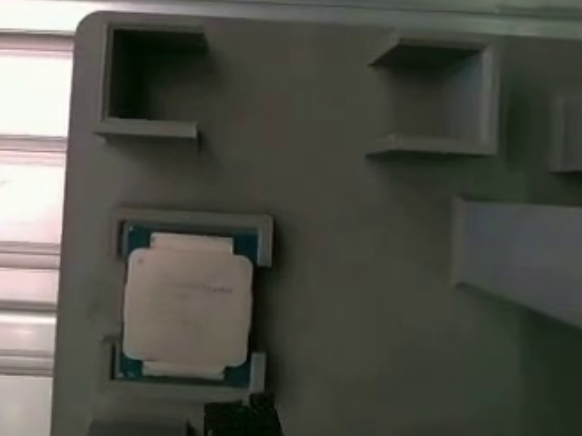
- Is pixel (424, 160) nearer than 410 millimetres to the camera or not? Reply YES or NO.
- YES
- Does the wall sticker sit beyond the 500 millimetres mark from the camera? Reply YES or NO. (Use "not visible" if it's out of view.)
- not visible
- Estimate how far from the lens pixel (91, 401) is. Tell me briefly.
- Estimated at 252 millimetres.
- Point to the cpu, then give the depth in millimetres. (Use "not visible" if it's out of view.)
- (188, 305), 241 millimetres
